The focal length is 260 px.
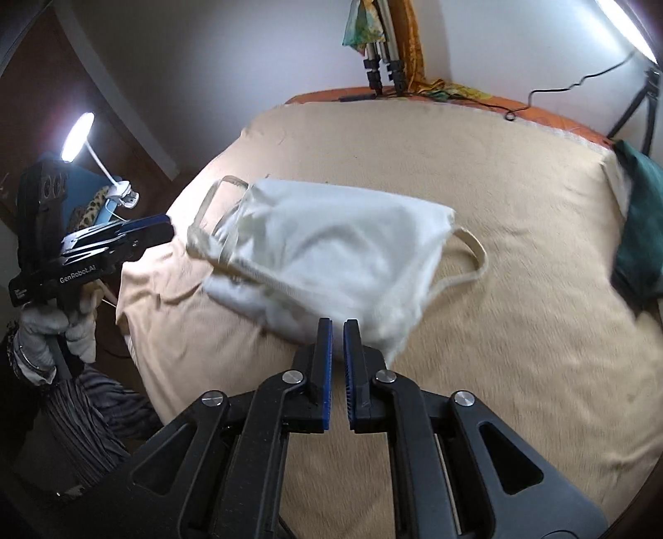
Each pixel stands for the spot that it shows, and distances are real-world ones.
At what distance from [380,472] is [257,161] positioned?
474 mm

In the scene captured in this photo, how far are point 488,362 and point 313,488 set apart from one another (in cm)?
17.7

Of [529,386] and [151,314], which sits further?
[151,314]

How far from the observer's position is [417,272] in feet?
0.58

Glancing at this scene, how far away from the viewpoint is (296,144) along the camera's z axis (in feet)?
1.36

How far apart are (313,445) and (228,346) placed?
134 mm

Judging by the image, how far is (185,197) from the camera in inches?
17.29

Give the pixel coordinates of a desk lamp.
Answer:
(78, 132)

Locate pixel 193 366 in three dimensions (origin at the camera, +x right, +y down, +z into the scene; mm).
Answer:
(-156, 111, 246)

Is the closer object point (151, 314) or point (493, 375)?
point (493, 375)

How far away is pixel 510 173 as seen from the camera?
247 mm

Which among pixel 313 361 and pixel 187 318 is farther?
pixel 187 318

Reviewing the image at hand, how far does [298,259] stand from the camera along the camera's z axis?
0.20 metres

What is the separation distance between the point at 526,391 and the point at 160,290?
1.514 ft

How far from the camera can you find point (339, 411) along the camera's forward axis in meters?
0.19

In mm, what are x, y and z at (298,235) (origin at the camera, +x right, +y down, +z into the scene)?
(-27, -27, 210)

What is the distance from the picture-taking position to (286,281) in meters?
0.19

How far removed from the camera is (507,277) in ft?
0.66
